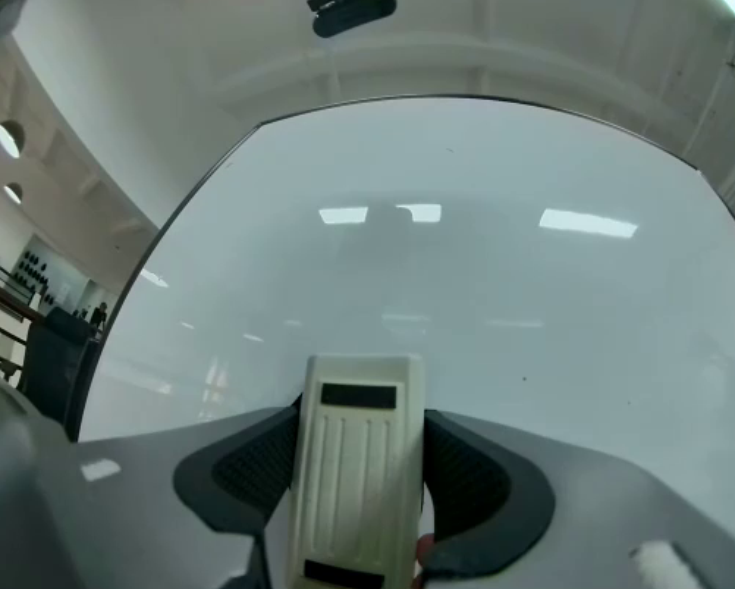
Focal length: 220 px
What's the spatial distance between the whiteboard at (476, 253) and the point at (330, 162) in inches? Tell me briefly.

That's roughly 9.3 in.

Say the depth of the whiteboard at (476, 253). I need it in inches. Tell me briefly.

I'd estimate 6.8 in.

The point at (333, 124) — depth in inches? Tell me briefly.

It's 14.5 in away.

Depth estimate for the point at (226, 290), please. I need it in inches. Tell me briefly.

Maybe 7.9 in.

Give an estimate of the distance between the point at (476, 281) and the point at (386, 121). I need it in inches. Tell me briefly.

Roughly 13.6 in in a straight line.

